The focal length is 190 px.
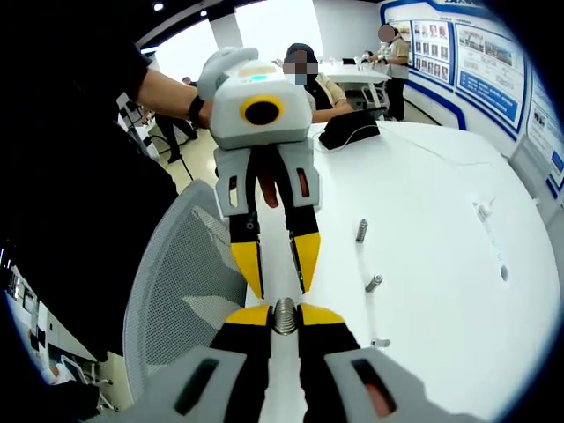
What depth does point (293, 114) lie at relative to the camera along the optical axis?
0.112m

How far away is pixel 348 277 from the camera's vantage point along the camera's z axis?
29.5 centimetres

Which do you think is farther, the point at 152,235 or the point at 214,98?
the point at 152,235

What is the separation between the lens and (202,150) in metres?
2.548

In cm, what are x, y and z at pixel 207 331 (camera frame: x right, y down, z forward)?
(-14.2, 20.8, 27.1)

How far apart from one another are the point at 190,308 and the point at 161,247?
0.116m

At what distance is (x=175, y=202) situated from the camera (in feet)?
0.918

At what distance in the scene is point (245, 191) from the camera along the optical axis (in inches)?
5.65

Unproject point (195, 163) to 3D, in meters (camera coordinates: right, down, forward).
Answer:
(-1.279, -0.774, 2.328)

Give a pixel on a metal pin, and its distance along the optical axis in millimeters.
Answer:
(361, 230), 300 millimeters

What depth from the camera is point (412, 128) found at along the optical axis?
0.566 metres

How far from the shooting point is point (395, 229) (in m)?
0.329

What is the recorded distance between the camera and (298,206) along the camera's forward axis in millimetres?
144

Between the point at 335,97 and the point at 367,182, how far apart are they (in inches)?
29.66

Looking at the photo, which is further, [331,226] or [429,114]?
[429,114]

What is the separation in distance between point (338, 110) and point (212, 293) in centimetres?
92.5

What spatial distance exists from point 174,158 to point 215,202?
2.909 m

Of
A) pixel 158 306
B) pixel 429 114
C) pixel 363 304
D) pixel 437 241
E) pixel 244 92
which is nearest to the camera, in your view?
pixel 244 92
